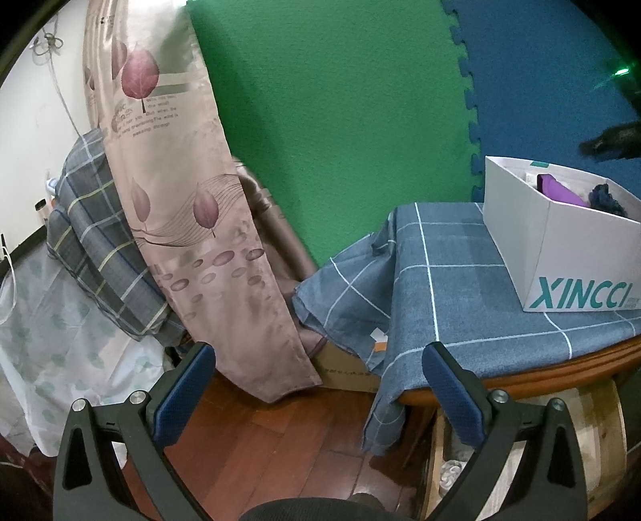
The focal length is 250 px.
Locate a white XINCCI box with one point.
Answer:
(561, 255)

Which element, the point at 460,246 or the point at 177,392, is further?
the point at 460,246

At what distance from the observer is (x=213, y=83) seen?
1.551 feet

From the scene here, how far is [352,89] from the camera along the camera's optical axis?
42.6 cm

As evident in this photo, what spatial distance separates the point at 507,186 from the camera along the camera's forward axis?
208 mm

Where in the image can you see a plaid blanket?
[91,241]

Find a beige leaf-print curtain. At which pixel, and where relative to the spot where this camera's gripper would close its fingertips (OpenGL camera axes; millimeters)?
[180, 180], offset (-289, 225, -296)

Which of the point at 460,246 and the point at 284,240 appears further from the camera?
the point at 284,240

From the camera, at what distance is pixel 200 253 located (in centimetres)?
49.0

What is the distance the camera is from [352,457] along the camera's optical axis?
18.76 inches

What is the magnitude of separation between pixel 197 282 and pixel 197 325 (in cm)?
10.1

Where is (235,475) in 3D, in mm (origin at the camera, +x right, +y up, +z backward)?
(-226, -544, -465)

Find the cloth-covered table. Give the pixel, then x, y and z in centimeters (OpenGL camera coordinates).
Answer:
(460, 287), at (15.6, -1.7, -24.1)

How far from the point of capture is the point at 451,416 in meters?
0.072

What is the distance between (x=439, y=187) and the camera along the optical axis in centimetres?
50.3

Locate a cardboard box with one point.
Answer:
[347,369]

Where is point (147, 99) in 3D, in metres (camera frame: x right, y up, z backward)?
(-0.352, 0.353, -0.314)

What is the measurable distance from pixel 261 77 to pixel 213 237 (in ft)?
1.356

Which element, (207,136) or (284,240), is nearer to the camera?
(207,136)

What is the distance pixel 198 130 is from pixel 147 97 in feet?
0.494

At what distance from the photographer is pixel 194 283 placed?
493 mm

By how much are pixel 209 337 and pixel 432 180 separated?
63.4cm
